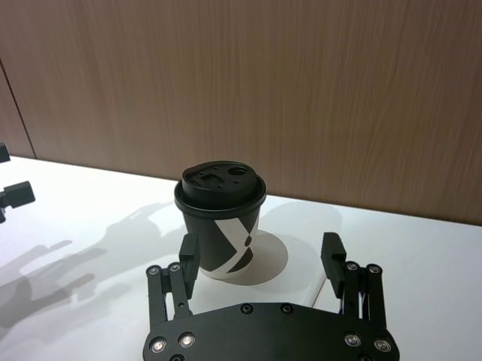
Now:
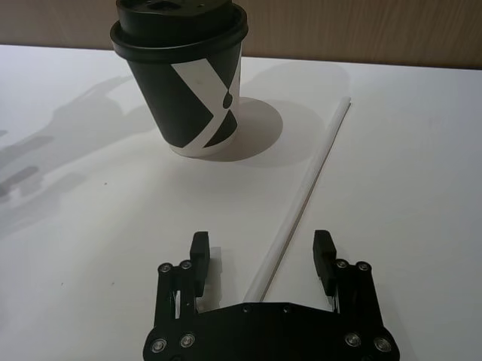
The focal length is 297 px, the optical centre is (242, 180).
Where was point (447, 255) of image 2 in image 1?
out of view
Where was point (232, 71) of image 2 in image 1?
[253, 222]
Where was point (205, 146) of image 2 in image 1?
[228, 271]
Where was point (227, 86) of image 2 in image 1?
[249, 232]
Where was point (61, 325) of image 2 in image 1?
out of view
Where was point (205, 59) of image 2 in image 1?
[237, 218]
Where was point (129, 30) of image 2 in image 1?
[188, 194]
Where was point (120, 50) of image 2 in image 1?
[179, 204]
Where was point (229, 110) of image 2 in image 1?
[248, 247]
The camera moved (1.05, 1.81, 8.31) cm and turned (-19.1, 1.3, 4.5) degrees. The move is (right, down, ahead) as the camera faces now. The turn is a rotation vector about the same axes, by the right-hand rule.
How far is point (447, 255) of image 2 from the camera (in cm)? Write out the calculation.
In image 1: out of view, so can't triangulate
Estimated depth ~ 17.8 cm
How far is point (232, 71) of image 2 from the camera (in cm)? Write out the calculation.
In image 1: (253, 222)
Lens distortion: small
With the camera's turn undone = (253, 222) rotated by (19.1, -1.3, -4.5) degrees = (246, 121)
Shift in y = 121 - 71 = 50 px
Pixels from centre = 121 - 180 = -59 px
Depth = (focal length * move down - pixels from centre * move ahead) / shift = (297 * 1.81 - (-59) * 8.31) / 50 = (537.57 - (-490.29)) / 50 = 1027.86 / 50 = 20.6 cm
